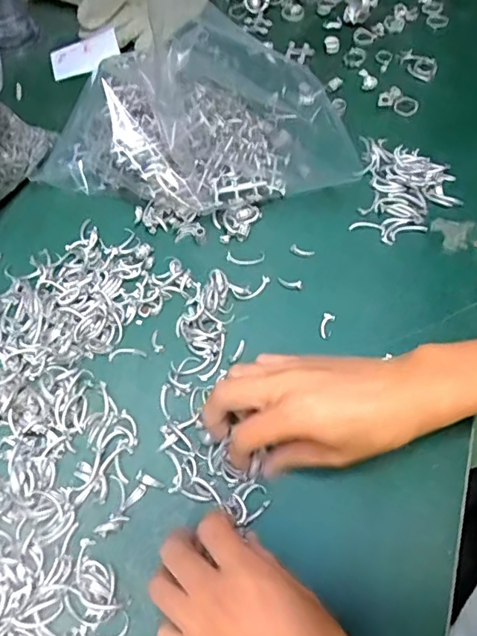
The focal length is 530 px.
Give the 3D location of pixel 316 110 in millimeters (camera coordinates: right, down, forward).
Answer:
(62, -164, 423)

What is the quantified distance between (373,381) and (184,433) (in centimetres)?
13.5

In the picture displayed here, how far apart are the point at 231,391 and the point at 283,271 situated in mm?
143

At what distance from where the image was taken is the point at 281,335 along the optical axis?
1.306 ft

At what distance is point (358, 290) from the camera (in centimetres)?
41.2

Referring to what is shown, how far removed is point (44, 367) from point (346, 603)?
258 millimetres

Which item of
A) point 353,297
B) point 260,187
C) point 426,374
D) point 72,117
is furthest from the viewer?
point 72,117

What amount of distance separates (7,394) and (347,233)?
291 mm

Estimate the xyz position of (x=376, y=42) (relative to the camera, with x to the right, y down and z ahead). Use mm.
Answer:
(145, -289, 564)

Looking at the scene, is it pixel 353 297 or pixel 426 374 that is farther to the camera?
pixel 353 297

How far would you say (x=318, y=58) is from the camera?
0.56 meters

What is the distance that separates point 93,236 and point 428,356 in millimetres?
290

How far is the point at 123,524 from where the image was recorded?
0.34 m

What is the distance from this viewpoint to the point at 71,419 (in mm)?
369

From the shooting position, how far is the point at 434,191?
0.46 m

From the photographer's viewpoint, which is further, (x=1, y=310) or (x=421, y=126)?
(x=421, y=126)

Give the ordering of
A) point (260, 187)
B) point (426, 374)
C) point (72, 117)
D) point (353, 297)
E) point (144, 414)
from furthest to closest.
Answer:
point (72, 117)
point (260, 187)
point (353, 297)
point (144, 414)
point (426, 374)

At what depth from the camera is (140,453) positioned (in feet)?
1.17

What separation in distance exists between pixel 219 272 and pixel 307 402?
167 millimetres

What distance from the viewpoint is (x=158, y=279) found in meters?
0.43

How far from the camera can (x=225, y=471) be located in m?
0.35

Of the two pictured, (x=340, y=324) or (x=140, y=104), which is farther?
(x=140, y=104)

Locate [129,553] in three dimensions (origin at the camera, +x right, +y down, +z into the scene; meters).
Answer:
(-0.068, 0.147, 0.328)
